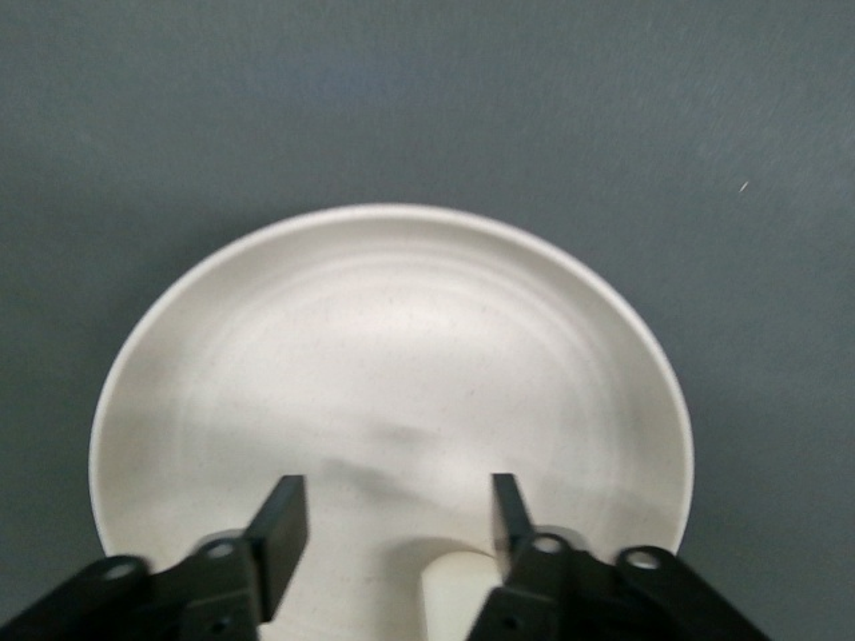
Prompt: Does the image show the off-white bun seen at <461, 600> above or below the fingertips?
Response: In the image, the off-white bun seen at <461, 600> is below the fingertips.

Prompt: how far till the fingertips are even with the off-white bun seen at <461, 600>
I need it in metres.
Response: The off-white bun seen at <461, 600>: 0.026m.

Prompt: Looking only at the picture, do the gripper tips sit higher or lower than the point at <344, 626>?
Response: The gripper tips are higher in the picture.

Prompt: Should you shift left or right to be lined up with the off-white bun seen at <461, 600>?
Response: Right for the off-white bun seen at <461, 600>.

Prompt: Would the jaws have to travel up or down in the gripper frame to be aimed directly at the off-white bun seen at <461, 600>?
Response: Move down.

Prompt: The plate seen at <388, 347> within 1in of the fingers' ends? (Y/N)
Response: N

